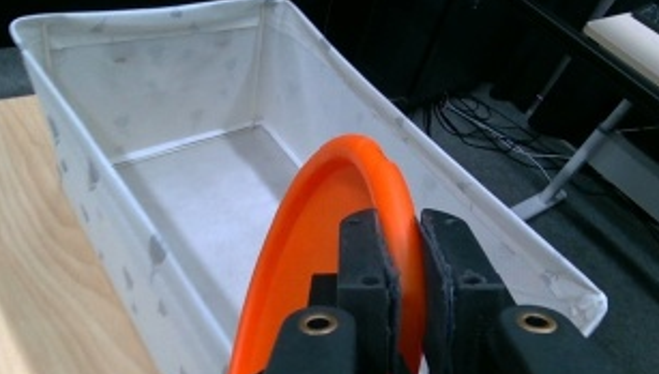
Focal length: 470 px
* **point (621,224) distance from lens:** 1.839 m.
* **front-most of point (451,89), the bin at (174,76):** The bin at (174,76).
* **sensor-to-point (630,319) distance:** 1.511 m.
